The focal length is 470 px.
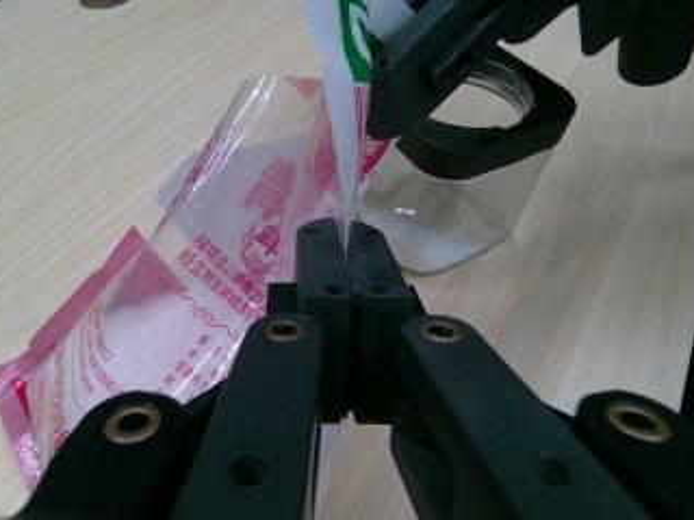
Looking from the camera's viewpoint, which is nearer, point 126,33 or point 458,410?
point 458,410

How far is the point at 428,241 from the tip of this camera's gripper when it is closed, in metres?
0.14

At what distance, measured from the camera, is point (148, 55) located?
371 millimetres

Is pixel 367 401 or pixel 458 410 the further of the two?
pixel 367 401

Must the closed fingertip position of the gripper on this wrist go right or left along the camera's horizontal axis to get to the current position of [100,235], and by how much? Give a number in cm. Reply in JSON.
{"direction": "left", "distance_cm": 13.6}

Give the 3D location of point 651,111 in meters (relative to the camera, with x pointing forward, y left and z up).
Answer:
(0.347, -0.212, 0.104)

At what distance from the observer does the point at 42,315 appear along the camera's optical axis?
0.708 ft

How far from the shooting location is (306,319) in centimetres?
7.8

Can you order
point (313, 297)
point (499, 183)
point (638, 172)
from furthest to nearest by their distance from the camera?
point (638, 172) > point (499, 183) > point (313, 297)

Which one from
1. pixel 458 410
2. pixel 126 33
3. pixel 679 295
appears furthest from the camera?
pixel 126 33

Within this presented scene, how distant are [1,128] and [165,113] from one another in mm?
113

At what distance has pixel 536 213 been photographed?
0.28 meters

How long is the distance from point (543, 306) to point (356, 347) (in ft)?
0.59

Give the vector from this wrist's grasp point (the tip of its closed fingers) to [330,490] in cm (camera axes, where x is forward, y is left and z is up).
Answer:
(6.6, 0.6, -8.1)

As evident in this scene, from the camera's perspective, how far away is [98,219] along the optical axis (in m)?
0.26

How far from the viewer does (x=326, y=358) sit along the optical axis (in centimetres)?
8.2

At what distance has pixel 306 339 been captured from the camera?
7.3 cm

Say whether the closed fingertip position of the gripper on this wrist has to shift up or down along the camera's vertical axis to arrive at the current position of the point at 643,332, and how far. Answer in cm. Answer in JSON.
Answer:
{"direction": "down", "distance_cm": 2.6}

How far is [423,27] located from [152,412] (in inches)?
4.43

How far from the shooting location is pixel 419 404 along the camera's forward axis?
69 mm

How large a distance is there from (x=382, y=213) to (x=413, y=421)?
18.7 centimetres

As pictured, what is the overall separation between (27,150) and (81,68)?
0.10 meters

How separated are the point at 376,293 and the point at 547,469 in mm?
38

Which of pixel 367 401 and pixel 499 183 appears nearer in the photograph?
pixel 367 401

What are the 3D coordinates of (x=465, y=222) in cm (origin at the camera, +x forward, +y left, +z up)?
(24.1, -5.8, 1.9)

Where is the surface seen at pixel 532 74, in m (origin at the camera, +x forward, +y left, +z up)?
(0.212, -0.080, 0.081)

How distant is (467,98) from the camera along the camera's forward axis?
24.2cm
